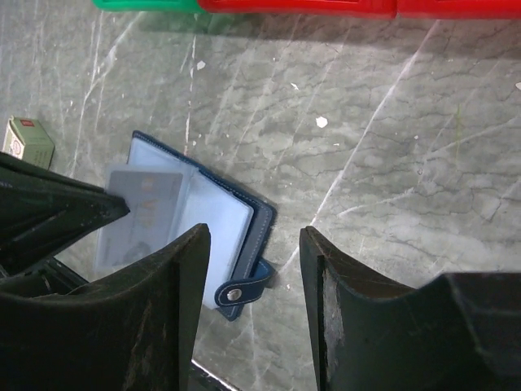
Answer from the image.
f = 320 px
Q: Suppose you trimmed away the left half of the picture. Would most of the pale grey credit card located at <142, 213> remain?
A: No
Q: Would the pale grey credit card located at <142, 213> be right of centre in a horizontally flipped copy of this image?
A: Yes
